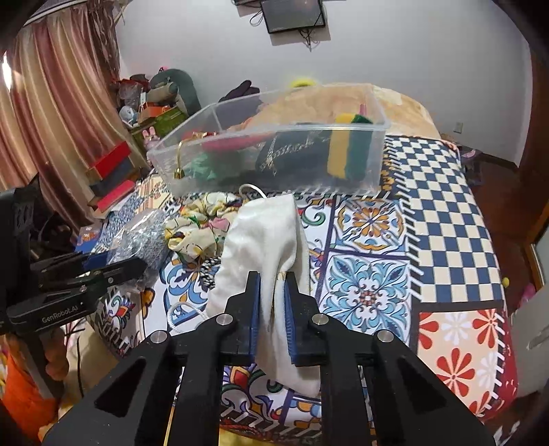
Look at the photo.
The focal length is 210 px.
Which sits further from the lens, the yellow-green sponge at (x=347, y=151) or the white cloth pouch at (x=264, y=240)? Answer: The yellow-green sponge.
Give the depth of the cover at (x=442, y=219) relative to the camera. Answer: 14 cm.
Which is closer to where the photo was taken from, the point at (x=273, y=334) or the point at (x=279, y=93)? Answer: The point at (x=273, y=334).
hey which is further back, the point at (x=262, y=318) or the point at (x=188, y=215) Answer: The point at (x=188, y=215).
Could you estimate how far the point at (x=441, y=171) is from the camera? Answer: 18 cm.
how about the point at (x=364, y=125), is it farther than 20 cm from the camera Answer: No.
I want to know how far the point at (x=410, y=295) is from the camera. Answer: 12 cm.
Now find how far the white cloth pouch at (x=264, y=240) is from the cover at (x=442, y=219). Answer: 16 cm.
